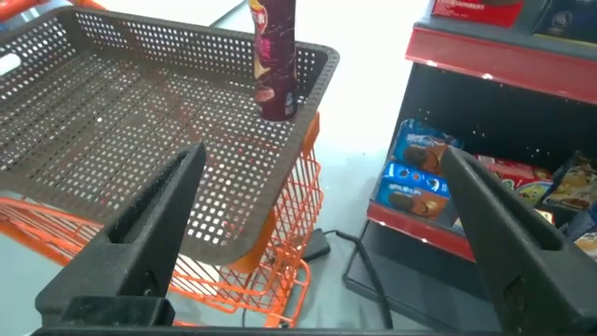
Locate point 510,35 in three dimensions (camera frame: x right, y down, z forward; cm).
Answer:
(26.5, -16.9, 38.8)

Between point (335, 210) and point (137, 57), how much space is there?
85.7 cm

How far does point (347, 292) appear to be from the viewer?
3.402ft

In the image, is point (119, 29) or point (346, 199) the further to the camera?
point (346, 199)

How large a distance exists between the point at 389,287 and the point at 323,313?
0.740ft

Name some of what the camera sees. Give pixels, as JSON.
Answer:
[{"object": "cart basket", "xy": [121, 120]}]

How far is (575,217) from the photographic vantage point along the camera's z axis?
0.608m

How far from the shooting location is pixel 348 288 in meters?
1.038

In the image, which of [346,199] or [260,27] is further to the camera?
[346,199]

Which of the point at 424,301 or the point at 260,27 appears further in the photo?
the point at 424,301

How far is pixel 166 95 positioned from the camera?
514 mm

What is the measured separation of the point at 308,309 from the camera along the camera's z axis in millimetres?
1006

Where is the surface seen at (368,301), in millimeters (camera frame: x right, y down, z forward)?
(228, 425, 1013)

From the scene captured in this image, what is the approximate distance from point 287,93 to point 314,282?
2.641 feet

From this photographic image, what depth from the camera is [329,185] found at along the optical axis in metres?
1.282

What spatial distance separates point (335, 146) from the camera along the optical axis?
4.586 ft

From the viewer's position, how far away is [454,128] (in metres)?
0.735

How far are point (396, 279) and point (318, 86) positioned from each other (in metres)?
0.788
